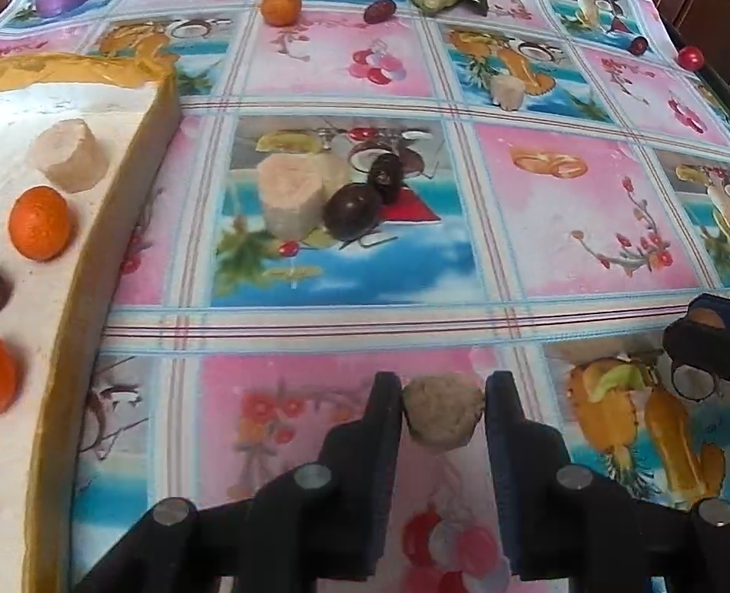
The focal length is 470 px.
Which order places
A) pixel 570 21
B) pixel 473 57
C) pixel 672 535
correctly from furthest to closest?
pixel 570 21 > pixel 473 57 > pixel 672 535

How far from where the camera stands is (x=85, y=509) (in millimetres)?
143

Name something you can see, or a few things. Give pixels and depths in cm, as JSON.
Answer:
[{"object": "tray", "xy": [55, 350], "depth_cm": 13.7}, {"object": "banana chunk", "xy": [291, 194], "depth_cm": 19.2}]

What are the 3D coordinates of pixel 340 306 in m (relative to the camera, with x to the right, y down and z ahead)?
(-0.010, 0.004, 0.201)

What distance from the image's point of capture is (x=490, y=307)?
0.682 ft

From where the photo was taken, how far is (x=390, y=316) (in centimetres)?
20.1

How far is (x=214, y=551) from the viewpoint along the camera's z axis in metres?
0.070

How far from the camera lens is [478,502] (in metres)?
0.161

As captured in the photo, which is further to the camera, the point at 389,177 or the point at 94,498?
the point at 389,177

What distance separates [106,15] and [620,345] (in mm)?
466

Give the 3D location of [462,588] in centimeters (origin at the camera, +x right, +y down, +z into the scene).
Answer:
(3.0, 10.5, 14.3)

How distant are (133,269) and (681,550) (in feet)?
0.719

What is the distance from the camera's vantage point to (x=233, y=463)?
0.162 meters

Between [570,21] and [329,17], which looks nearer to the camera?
[329,17]

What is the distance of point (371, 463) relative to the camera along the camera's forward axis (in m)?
0.084

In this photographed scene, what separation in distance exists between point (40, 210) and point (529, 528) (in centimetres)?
22.0

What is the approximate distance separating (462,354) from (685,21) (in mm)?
1464

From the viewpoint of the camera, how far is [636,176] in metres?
0.272
